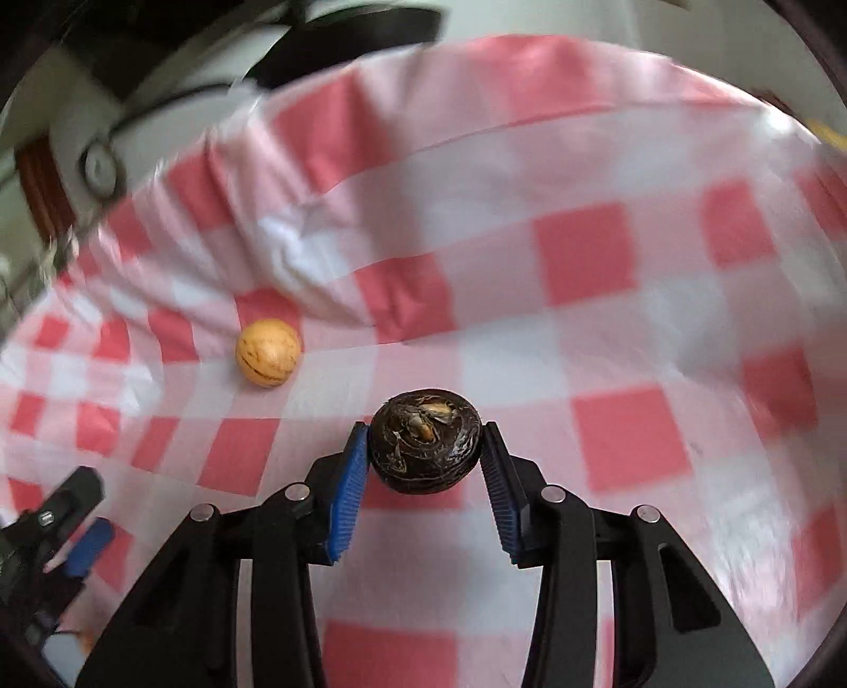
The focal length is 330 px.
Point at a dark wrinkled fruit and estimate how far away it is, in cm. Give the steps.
Position in the image: (424, 433)
Edges: (369, 441), (478, 441)
Size in the image = 478 − 369 = 109 px
Real size ≈ 3.9 cm
Depth = focal length × real size / size in the image = 330 × 3.9 / 109 = 11.8 cm
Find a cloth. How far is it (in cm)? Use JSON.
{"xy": [589, 240], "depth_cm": 14.7}
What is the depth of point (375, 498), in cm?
13.1
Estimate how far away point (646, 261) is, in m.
0.14
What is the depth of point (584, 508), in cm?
6.9
